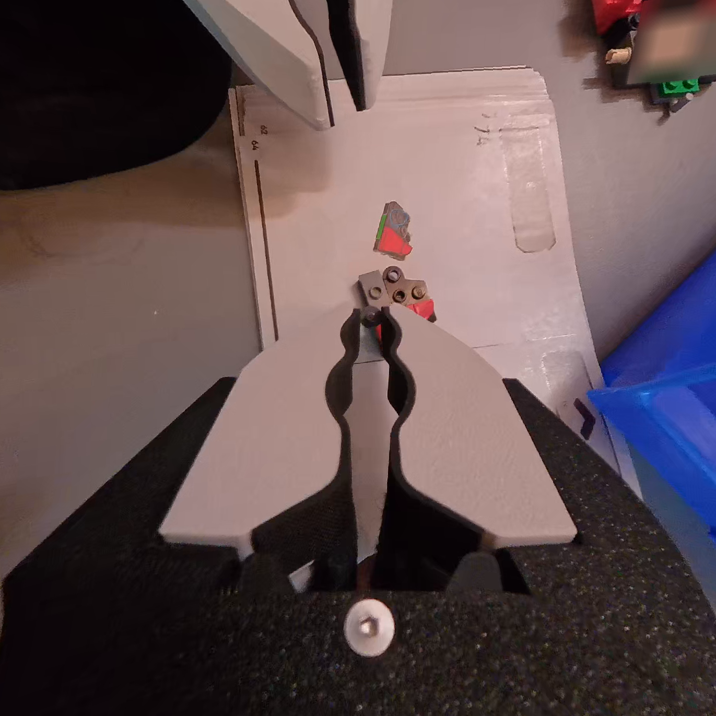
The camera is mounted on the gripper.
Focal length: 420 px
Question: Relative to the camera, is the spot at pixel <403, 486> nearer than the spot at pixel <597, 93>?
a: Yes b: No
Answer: a

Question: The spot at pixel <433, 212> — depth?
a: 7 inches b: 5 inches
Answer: a

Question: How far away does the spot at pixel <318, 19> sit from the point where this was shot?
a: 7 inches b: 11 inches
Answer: a

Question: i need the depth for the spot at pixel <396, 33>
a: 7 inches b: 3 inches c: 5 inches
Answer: a

